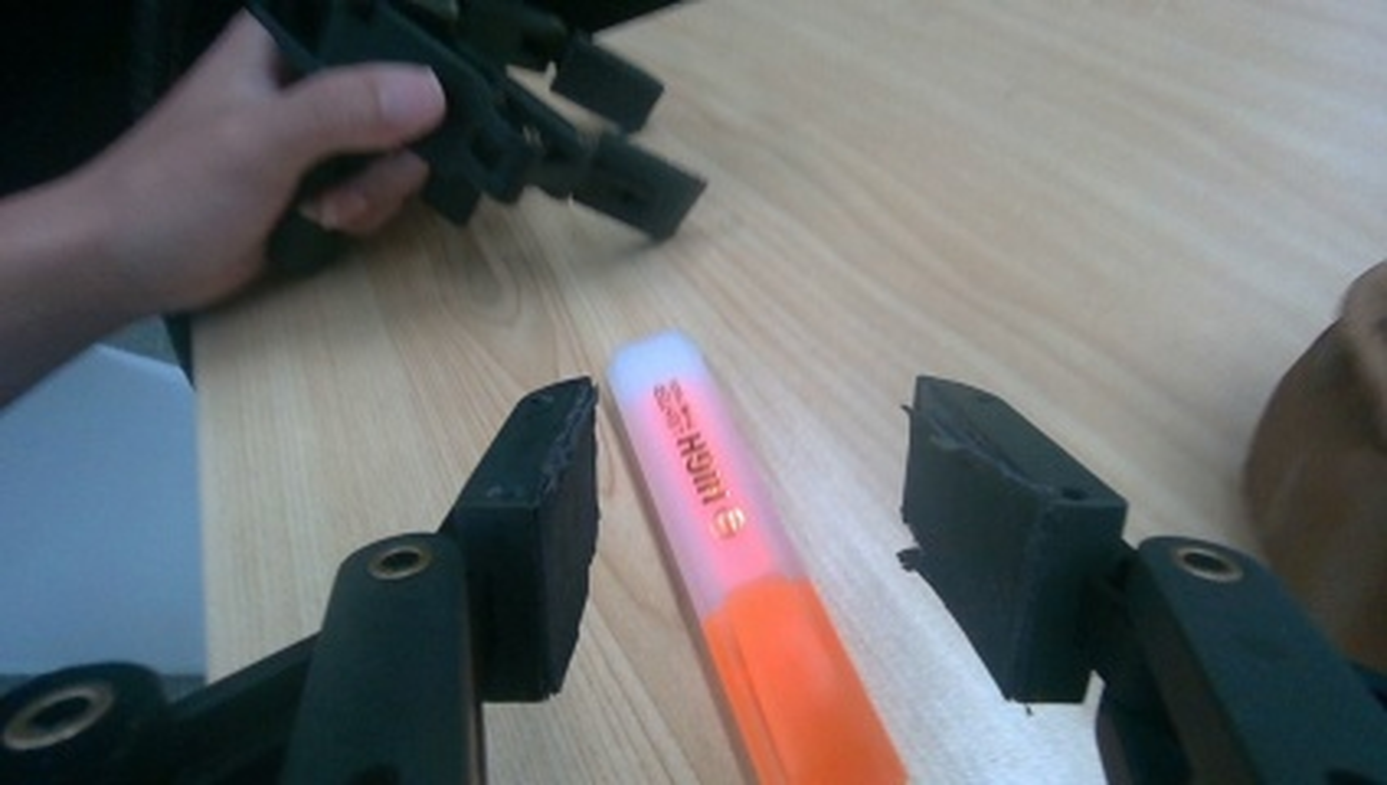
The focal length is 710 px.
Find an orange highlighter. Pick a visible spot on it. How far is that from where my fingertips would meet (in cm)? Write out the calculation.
Where the fingertips would meet: at (748, 433), depth ≈ 11.2 cm
Orange highlighter: at (816, 740), depth ≈ 12.2 cm
Forward = object depth − fingertip depth = 12.2 − 11.2 = 1.0 cm
Right of the fingertips ≈ 1.3 cm
Down from the fingertips ≈ 5.4 cm
Distance = √(forward² + right² + down²) = √(1.0² + 1.3² + 5.4²) = 5.6 cm
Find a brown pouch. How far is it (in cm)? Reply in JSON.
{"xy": [1316, 462], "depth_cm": 12.8}
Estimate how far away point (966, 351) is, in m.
0.192
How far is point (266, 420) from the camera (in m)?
0.213
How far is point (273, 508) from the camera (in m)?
0.190
